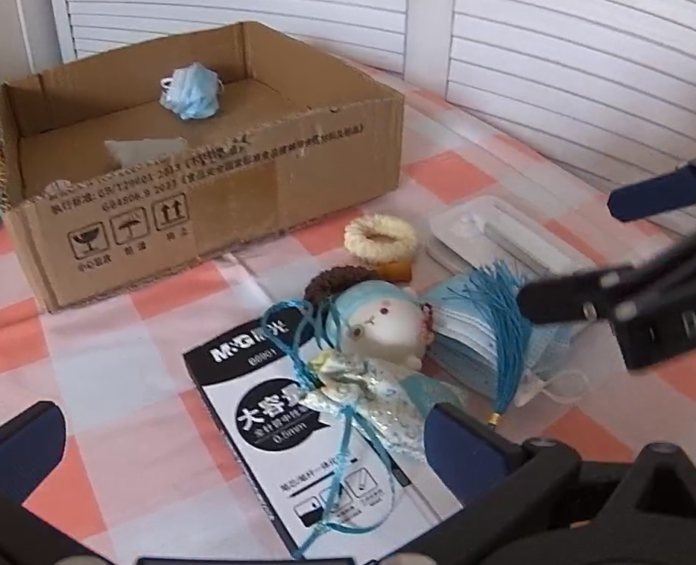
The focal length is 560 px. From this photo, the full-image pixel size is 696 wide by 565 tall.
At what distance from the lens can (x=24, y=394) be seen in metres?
0.249

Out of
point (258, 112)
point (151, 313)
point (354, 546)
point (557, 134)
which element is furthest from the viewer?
point (557, 134)

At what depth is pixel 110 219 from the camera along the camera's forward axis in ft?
0.905

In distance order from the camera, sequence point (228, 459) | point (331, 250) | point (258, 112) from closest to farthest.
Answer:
point (228, 459), point (331, 250), point (258, 112)

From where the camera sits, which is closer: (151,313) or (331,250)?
(151,313)

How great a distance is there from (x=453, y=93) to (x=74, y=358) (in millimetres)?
461

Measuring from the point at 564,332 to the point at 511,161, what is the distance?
0.730 feet

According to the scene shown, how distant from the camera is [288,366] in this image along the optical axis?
0.249 metres

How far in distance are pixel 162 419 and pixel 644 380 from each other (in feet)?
0.840

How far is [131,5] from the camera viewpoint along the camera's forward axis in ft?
2.539

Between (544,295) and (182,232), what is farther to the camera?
(182,232)

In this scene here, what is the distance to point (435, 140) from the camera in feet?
1.528

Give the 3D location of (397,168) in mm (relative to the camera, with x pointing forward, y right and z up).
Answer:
(380, 36, 78)

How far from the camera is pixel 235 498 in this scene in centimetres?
22.2

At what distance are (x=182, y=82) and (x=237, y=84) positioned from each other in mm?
105

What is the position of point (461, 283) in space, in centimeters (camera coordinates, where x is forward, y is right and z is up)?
(28.9, 6.0, -0.1)

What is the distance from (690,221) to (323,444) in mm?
465

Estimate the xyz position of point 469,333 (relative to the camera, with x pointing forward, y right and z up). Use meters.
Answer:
(0.260, 0.058, -0.024)

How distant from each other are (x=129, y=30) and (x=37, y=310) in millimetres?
699

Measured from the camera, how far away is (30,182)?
0.373 m

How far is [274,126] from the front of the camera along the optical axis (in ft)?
0.994

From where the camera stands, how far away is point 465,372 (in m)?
0.257

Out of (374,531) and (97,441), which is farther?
(97,441)
